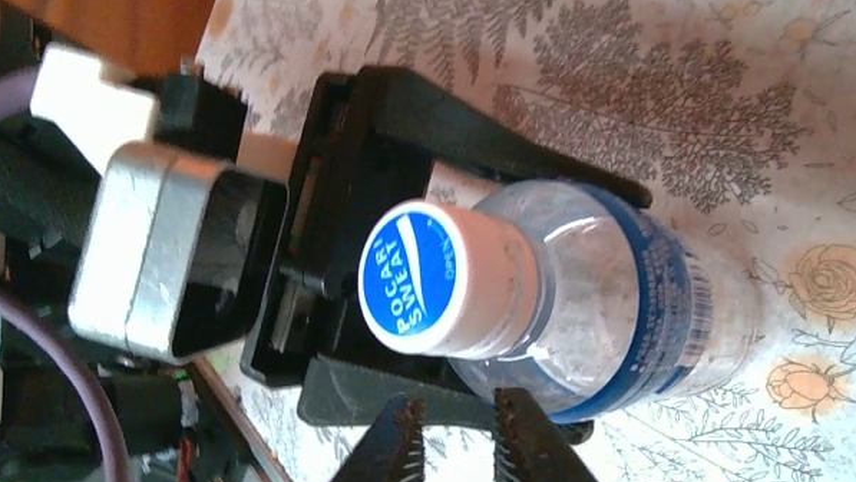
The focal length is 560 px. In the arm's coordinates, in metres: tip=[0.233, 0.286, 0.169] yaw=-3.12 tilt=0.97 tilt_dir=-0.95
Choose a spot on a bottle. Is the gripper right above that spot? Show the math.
Bottle: at (551, 290)
Spot straight below the gripper: (578, 408)
Gap right in the picture ≈ 0.004 m
Gap up in the picture ≈ 0.025 m
Picture right, in the arm's axes = (cos(yaw), sin(yaw)) = (cos(-3.12), sin(-3.12)) = (-1.000, -0.022)
Picture up, in the arm's axes = (-sin(yaw), cos(yaw)) = (0.022, -1.000)
Move = gap right · picture right + gap up · picture up = 0.004 · (-1.000, -0.022) + 0.025 · (0.022, -1.000) = (-0.003, -0.025) m
New position = tip + move = (0.233, 0.286) + (-0.003, -0.025) = (0.230, 0.261) m
Distance to move = √((-0.003)² + (-0.025)²) = 0.025 m
Lined up (within 0.02 m)? 0.025 ≥ 0.02, so no
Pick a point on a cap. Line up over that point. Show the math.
Cap: at (449, 281)
Spot straight below the gripper: (578, 408)
Gap right in the picture ≈ 0.000 m
Gap up in the picture ≈ 0.023 m
Picture right, in the arm's axes = (cos(yaw), sin(yaw)) = (cos(-3.12), sin(-3.12)) = (-1.000, -0.022)
Picture up, in the arm's axes = (-sin(yaw), cos(yaw)) = (0.022, -1.000)
Move = gap right · picture right + gap up · picture up = 0.000 · (-1.000, -0.022) + 0.023 · (0.022, -1.000) = (0.001, -0.023) m
New position = tip + move = (0.233, 0.286) + (0.001, -0.023) = (0.234, 0.263) m
Distance to move = √(0.001² + (-0.023)²) = 0.023 m
Lined up before the move (within 0.02 m)? 0.023 ≥ 0.02, so no
